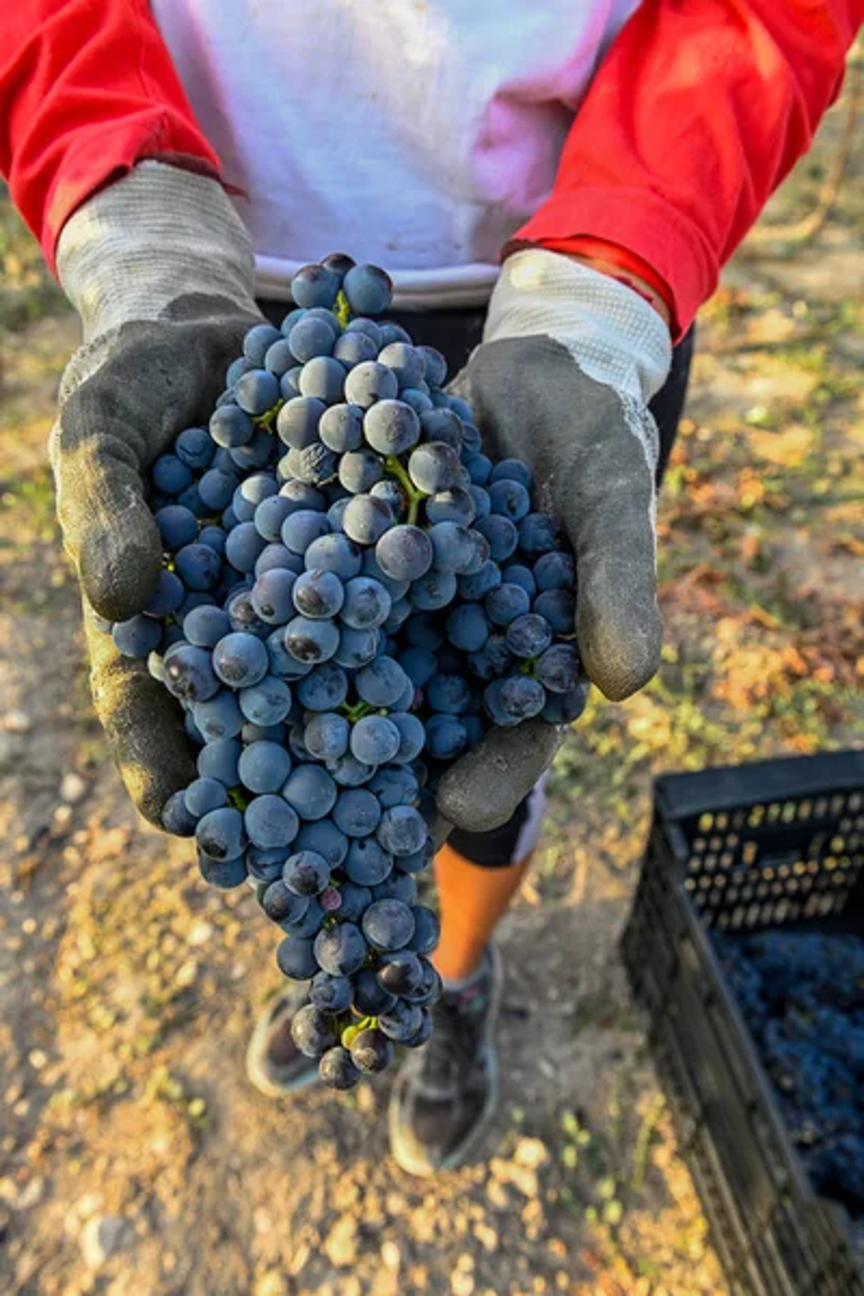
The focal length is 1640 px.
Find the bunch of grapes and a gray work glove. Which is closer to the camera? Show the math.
Bunch of grapes: at (348, 640), depth ~ 44.5 cm
Gray work glove: at (135, 415), depth ~ 49.2 cm
Compare the depths: 44.5 < 49.2
Closer: bunch of grapes
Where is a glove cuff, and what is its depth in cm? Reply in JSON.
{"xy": [154, 247], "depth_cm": 53.9}
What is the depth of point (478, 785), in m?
0.472
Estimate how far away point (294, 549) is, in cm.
45.0
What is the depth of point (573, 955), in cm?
78.9
